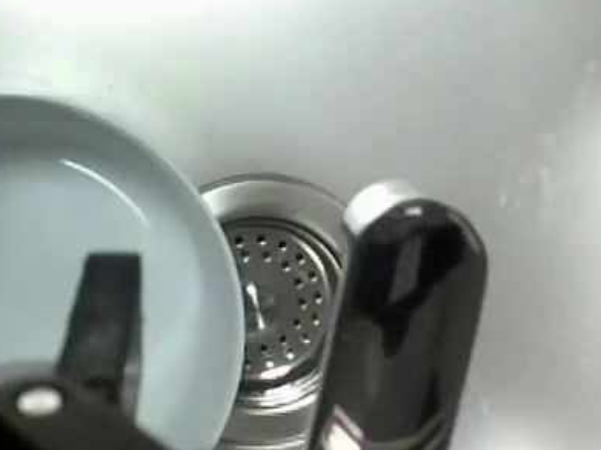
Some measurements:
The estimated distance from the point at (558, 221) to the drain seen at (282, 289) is 0.126 m.
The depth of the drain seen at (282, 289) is 0.504 m.
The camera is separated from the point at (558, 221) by 0.511 m.
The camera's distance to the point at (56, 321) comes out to 0.474 m.
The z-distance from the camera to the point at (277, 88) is 0.489 m.
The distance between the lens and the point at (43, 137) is 0.450 m.
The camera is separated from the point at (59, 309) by 0.474 m.
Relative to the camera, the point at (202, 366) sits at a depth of 0.461 m.
